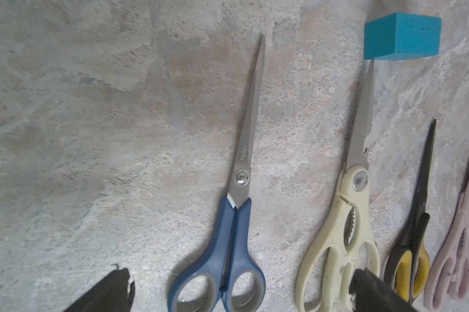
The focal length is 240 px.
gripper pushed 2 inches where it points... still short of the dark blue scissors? No.
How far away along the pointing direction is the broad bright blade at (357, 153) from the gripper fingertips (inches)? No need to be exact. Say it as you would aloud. Four inches.
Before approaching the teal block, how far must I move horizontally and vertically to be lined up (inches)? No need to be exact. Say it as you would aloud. Right by four inches and up by three inches.
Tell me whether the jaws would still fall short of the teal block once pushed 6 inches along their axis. No.
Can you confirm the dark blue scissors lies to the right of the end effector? No.
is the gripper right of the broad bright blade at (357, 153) No.
